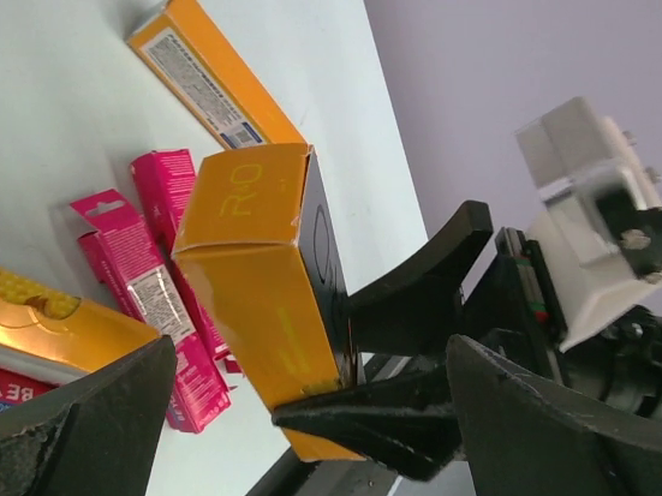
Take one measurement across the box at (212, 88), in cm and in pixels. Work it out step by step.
Real size ≈ 6.0 cm
Edges: (189, 107), (244, 63)
Apparent size = √((244 − 189)² + (107 − 63)²) = 70 px
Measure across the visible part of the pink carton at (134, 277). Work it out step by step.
Real size ≈ 17.8 cm
Edges: (93, 196), (208, 423)
Apparent size = √((208 − 93)² + (423 − 196)²) = 254 px
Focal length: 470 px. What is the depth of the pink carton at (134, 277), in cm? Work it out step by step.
Distance from the camera = focal length × real size / apparent size = 470 × 17.8 / 254 = 32.9 cm
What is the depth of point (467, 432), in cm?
12.9
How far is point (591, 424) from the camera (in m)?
0.078
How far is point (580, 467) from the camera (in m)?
0.075
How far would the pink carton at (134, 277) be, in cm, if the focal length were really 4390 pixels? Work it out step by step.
Distance from the camera = focal length × real size / apparent size = 4390 × 17.8 / 254 = 307.6 cm
